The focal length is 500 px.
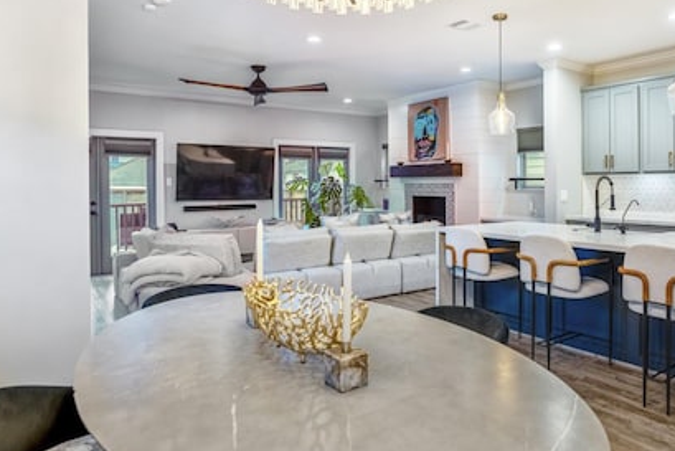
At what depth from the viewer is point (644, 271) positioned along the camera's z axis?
102 inches

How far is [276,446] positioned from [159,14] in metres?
4.15

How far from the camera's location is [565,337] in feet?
11.2

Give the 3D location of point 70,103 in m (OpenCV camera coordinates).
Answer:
(-1.44, -0.68, 2.91)

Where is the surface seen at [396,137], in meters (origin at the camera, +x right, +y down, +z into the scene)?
(1.02, -1.48, 8.25)

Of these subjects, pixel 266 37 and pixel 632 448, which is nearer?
pixel 632 448

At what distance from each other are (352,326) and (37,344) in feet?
7.19

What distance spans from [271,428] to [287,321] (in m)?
0.44

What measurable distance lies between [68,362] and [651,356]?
3.51m

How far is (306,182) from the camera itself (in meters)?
9.38

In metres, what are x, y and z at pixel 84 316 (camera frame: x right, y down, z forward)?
(-1.39, 0.49, 3.07)

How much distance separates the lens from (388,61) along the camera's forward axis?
571 centimetres

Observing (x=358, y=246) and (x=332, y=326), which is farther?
(x=358, y=246)

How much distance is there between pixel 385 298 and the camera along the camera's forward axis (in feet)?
17.8

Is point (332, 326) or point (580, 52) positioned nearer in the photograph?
point (332, 326)

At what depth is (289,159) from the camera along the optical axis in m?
9.29

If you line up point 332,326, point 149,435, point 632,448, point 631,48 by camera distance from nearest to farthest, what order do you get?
1. point 149,435
2. point 332,326
3. point 632,448
4. point 631,48

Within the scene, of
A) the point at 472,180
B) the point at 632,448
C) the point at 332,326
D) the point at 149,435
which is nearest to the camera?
the point at 149,435

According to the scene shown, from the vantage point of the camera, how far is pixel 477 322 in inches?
79.9

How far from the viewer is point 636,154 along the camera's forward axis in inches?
197

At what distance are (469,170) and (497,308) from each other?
118 inches

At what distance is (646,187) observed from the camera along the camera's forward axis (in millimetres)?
5168

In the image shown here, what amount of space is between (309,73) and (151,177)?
10.4 ft
